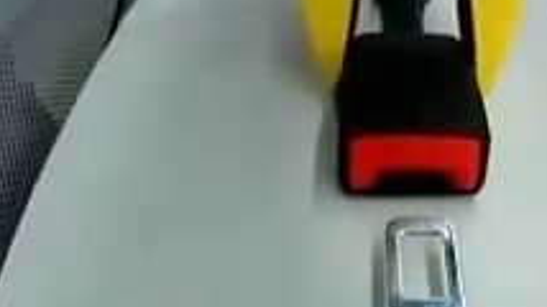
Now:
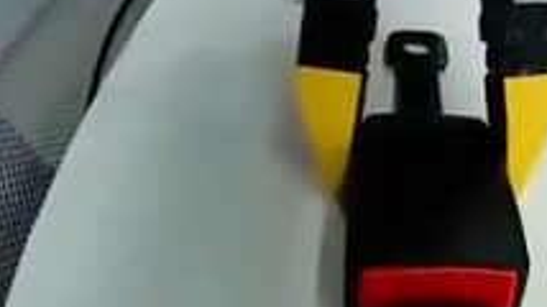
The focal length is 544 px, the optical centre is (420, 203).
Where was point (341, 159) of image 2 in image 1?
[336, 64]
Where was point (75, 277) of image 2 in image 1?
[100, 169]
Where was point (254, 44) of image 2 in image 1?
out of view
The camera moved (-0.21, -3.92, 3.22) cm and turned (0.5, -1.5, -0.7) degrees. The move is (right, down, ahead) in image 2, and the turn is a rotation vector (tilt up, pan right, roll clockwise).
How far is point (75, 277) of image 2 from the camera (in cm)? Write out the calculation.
In image 1: (100, 169)
Lens distortion: too large to triangulate
Depth by eye ≈ 16.1 cm
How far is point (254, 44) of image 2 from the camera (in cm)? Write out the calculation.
In image 1: out of view, so can't triangulate
Depth by eye ≈ 25.4 cm
